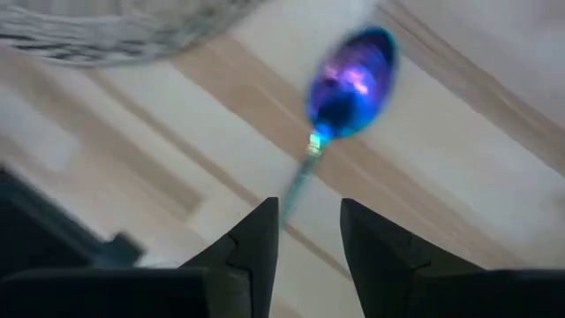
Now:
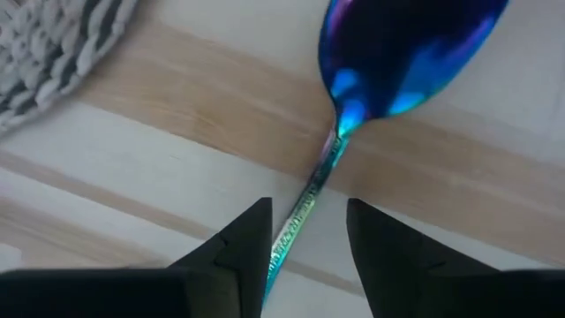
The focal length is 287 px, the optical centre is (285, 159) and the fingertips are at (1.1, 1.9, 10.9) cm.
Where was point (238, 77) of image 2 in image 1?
[264, 79]
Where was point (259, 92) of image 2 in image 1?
[273, 92]
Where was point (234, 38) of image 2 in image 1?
[267, 57]
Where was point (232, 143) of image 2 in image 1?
[253, 121]
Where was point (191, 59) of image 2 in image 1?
[241, 61]
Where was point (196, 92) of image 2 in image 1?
[238, 80]
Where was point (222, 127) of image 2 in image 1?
[249, 108]
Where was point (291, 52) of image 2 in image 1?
[293, 71]
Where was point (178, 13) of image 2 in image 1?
[243, 33]
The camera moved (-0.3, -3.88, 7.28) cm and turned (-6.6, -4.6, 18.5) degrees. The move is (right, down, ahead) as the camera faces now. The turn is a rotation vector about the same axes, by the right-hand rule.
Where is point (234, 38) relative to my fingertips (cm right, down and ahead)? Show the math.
In image 1: (267, 57)
Lens distortion: small
With the camera's turn undone = (267, 57) rotated by (6.6, 4.6, -18.5) degrees = (251, 27)
Disparity in x = 251 − 234 = 17 px
Pixels from centre = 251 − 285 = -34 px
Depth = (focal length × move right − pixels from centre × move ahead) ÷ disparity = (287 × (-0.3) − (-34) × 7.28) ÷ 17 = (-86.1 − (-247.52)) ÷ 17 = 161.42 ÷ 17 = 9.5 cm
Right of the camera = (x − centre x) × depth ÷ focal length = (234 − 285) × 9.5 ÷ 287 = -1.7 cm
Down from the camera = (y − centre y) × depth ÷ focal length = (38 − 159) × 9.5 ÷ 287 = -4.0 cm
Offset = (right, down, depth) − fingertips = (-1.7, -4.0, 9.5) − (1.1, 1.9, 10.9) = (-2.8, -5.9, -1.4) cm
Between the fingers? no
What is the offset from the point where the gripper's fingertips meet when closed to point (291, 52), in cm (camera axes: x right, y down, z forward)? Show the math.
In image 1: (293, 71)
Lens distortion: small
With the camera's turn undone = (293, 71) rotated by (6.6, 4.6, -18.5) degrees = (281, 32)
Disparity in y = 32 − 52 = -20 px
Pixels from centre = 32 − 159 = -127 px
Depth = (focal length × move down − pixels from centre × move ahead) ÷ disparity = (287 × (-3.88) − (-127) × 7.28) ÷ (-20) = (-1113.56 − (-924.56)) ÷ (-20) = -189 ÷ (-20) = 9.4 cm
Right of the camera = (x − centre x) × depth ÷ focal length = (291 − 285) × 9.4 ÷ 287 = 0.2 cm
Down from the camera = (y − centre y) × depth ÷ focal length = (52 − 159) × 9.4 ÷ 287 = -3.5 cm
Offset = (right, down, depth) − fingertips = (0.2, -3.5, 9.4) − (1.1, 1.9, 10.9) = (-0.9, -5.4, -1.5) cm
Between the fingers? no
